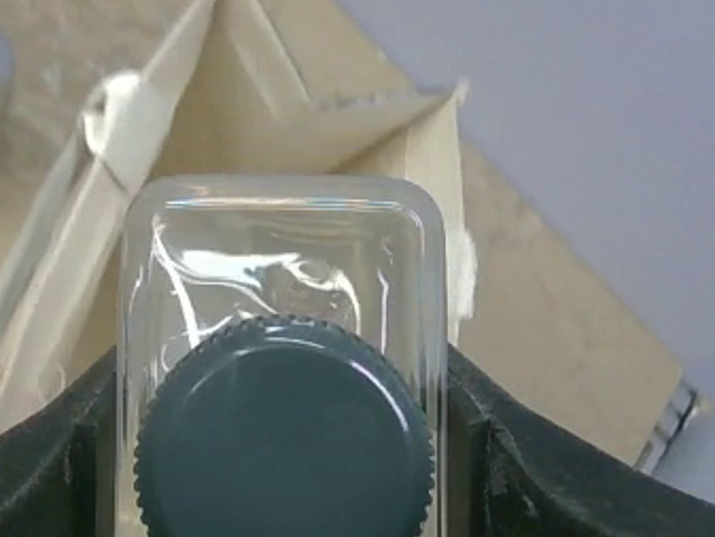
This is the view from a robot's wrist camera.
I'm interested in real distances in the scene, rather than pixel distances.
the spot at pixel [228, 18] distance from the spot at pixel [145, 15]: 13.6 inches
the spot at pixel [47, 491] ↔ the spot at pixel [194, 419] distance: 0.7 inches
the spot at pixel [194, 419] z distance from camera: 3.7 inches
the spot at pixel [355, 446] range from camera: 3.7 inches
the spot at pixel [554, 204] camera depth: 30.0 inches
